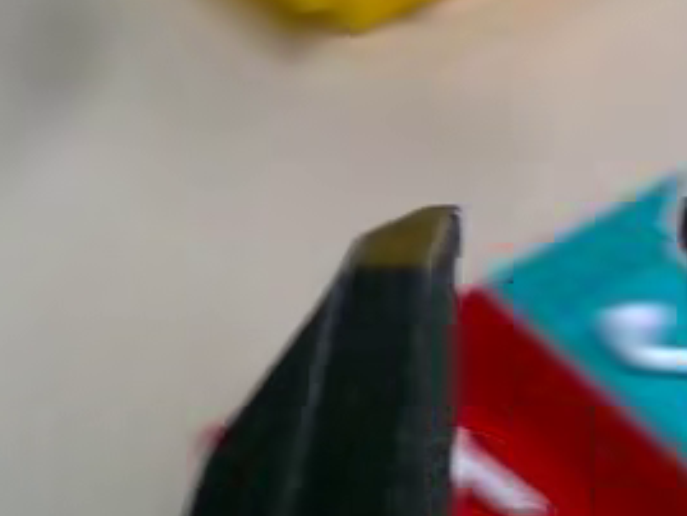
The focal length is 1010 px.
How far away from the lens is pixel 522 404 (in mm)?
238

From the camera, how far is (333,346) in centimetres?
7.3

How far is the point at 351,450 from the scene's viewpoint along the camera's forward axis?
0.064 m

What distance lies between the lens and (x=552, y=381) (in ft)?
0.749

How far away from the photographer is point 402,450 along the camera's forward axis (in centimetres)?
6.3

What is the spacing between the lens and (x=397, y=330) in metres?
0.072
